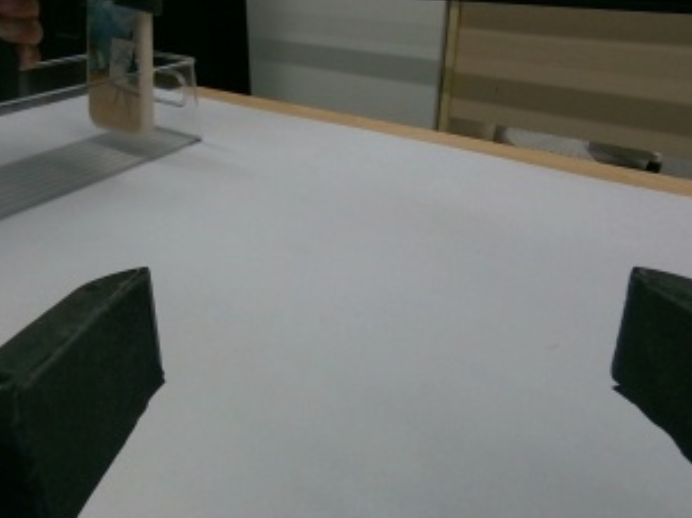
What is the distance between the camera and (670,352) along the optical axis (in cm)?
8.3

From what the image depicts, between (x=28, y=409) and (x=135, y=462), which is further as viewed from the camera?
(x=135, y=462)

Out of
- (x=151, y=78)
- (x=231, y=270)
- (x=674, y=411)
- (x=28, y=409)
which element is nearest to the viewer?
(x=28, y=409)

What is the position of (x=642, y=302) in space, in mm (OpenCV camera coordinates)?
(53, 8, 89)

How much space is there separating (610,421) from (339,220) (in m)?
0.200

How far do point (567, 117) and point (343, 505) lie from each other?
56.81 inches

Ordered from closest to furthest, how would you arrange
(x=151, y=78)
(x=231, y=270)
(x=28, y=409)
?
(x=28, y=409) < (x=231, y=270) < (x=151, y=78)

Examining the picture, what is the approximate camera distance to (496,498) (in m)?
0.170

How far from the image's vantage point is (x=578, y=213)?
1.142 ft

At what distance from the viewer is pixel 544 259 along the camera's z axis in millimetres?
297

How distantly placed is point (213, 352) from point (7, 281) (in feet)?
0.462

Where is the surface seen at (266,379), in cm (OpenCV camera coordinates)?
(-3.5, 5.3, 21.6)

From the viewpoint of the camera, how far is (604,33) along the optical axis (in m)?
1.236

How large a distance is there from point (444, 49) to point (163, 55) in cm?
120.2

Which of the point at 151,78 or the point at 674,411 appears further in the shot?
the point at 151,78

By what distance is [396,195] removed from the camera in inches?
14.64

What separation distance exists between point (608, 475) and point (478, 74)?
144.1cm

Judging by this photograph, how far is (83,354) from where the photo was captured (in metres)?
0.067

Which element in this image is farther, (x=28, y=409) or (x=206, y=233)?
(x=206, y=233)

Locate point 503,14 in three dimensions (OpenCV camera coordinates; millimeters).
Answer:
(426, -661, 1335)

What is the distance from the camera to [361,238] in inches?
12.50

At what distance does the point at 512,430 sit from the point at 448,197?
0.209 meters

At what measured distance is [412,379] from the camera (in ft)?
0.709
